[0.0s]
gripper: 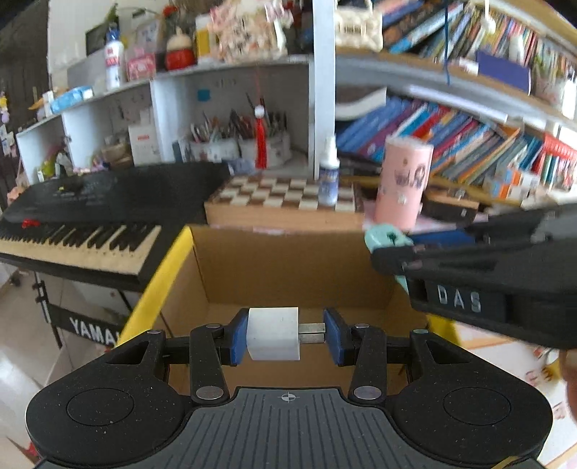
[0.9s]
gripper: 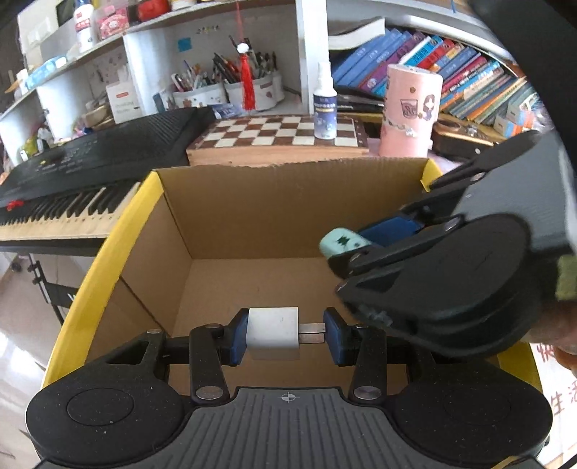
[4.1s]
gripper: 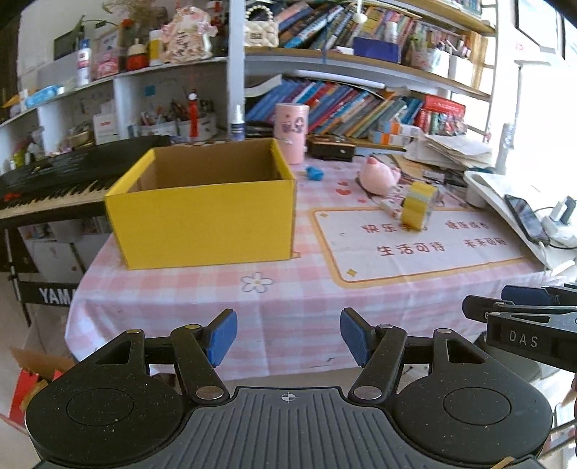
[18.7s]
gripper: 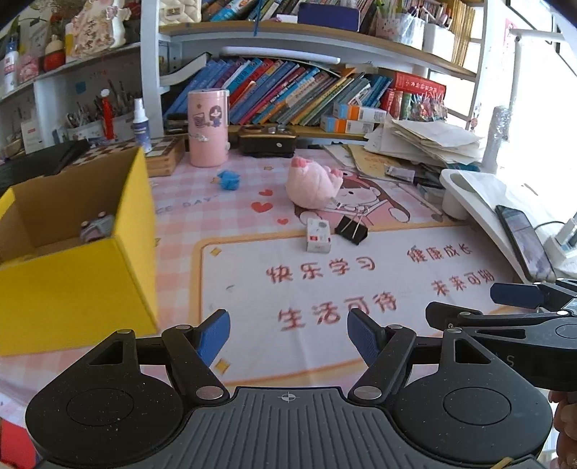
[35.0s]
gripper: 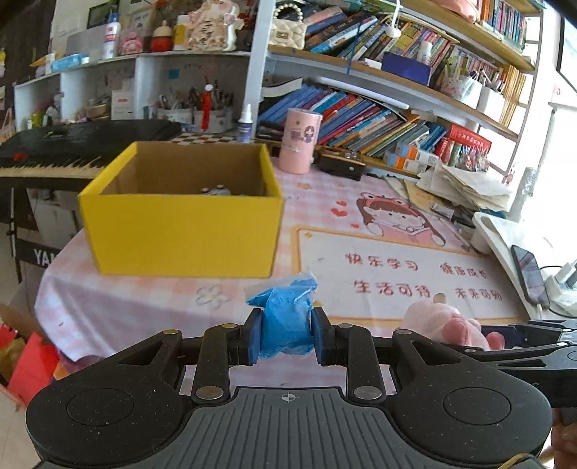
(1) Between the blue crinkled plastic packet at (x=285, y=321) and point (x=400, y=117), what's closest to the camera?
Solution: the blue crinkled plastic packet at (x=285, y=321)
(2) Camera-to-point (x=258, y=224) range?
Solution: 29.9 cm
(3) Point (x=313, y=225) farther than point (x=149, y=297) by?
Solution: 19.5 cm
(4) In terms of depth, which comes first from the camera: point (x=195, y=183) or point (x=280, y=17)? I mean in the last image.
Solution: point (x=195, y=183)
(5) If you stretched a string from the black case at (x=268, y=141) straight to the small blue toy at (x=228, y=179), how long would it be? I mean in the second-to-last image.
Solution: 18.2 cm
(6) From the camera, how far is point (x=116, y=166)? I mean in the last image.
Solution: 32.2 cm
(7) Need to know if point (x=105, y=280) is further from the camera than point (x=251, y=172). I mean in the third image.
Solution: nope
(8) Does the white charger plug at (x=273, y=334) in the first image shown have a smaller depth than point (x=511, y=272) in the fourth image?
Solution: yep
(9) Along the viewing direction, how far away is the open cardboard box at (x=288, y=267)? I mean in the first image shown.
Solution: 28.7 cm
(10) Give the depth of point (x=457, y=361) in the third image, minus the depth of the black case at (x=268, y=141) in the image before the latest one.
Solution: -49.1 cm
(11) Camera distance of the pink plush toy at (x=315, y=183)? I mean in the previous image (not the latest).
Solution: 37.8 cm
